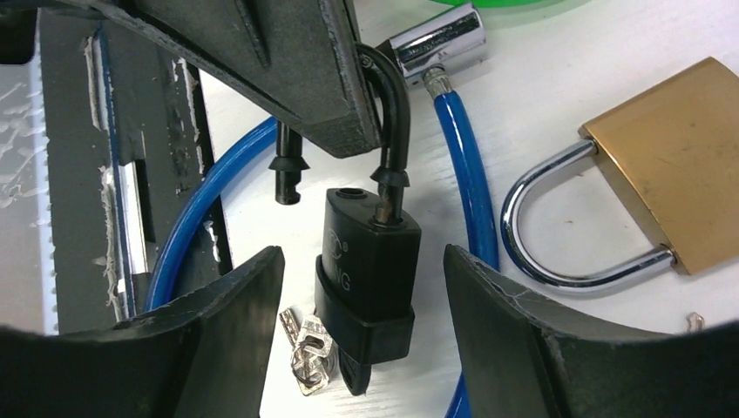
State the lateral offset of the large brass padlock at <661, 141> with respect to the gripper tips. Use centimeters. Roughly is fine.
About 11 centimeters right.
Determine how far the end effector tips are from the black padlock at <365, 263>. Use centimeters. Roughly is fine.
3 centimeters, roughly.
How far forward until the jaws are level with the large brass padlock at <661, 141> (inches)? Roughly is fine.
Around 1 inch to go.
